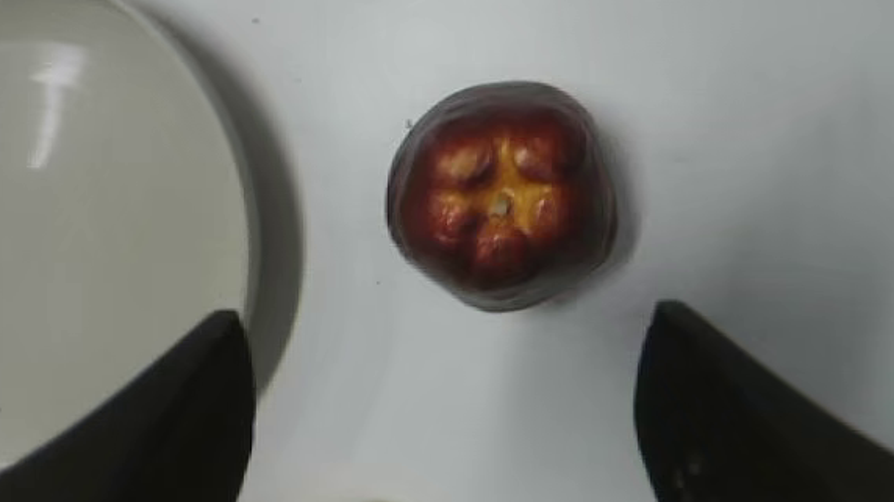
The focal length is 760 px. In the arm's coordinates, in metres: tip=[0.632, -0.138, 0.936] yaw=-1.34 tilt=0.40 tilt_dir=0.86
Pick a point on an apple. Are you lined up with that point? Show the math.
Apple: at (499, 194)
Where the gripper would land: (514, 278)
Gap right in the image ≈ -0.003 m
Gap up in the image ≈ 0.020 m
Image right, in the arm's axes = (cos(yaw), sin(yaw)) = (cos(-1.34), sin(-1.34)) = (0.229, -0.973)
Image up, in the arm's axes = (-sin(yaw), cos(yaw)) = (0.973, 0.229)
Move = gap right × image right + gap up × image up = -0.003 × (0.229, -0.973) + 0.020 × (0.973, 0.229) = (0.019, 0.007) m
Goal = tip + move = (0.632, -0.138) + (0.019, 0.007) = (0.651, -0.131) m
Distance to move = √(0.019² + 0.007²) = 0.02025 m
Lined up (within 0.02 m)? 0.02025 ≥ 0.02, so no
